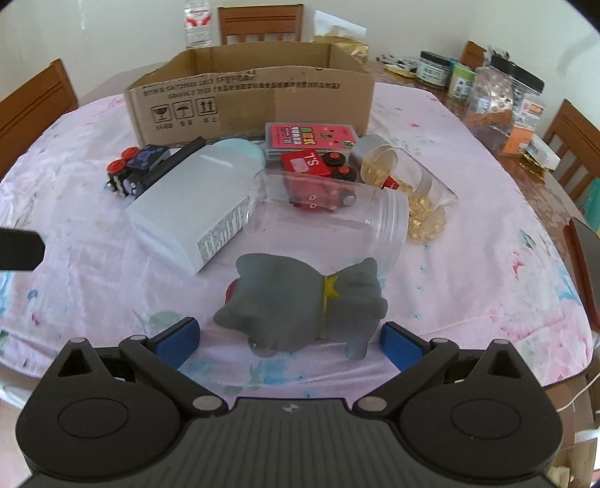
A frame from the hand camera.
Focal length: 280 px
**Does the grey toy animal at x=300, y=304 lie beyond 0.2 m of the camera? Reply YES or NO.**
NO

**Does the spot at pixel x=231, y=229 lie beyond 0.3 m of the camera? Reply YES or NO.**
NO

**Does the spot at pixel x=189, y=171 lie beyond 0.082 m of the camera? Reply YES or NO.**
YES

**Does the spot at pixel x=346, y=61 lie beyond 0.2 m of the camera? Reply YES or NO.**
YES

